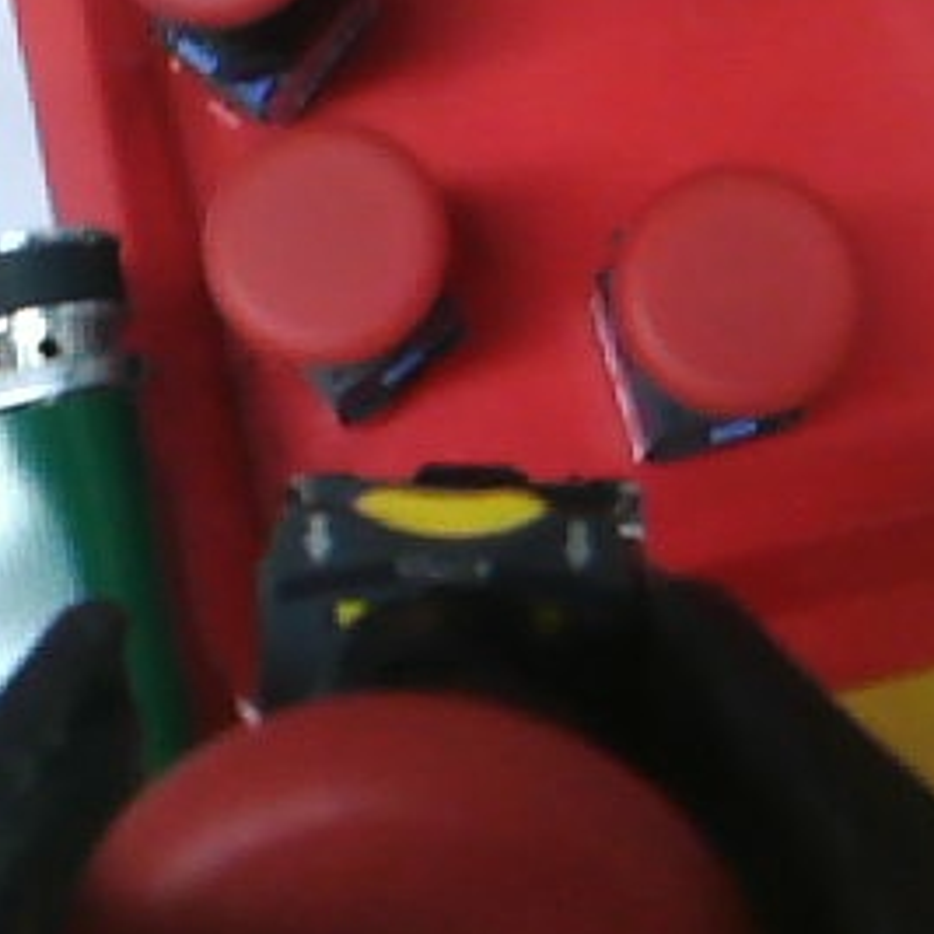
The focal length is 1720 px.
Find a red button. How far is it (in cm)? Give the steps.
Pixel: (732, 271)
Opposite edges: (613, 292), (858, 292)
Size in pixels = 858 - 613 = 245 px
True size: about 3.6 cm
Distance = focal length * true size / size in pixels = 1720 * 3.6 / 245 = 25.3 cm
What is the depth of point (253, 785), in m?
0.087
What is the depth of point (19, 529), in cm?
26.5
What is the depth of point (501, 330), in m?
0.337
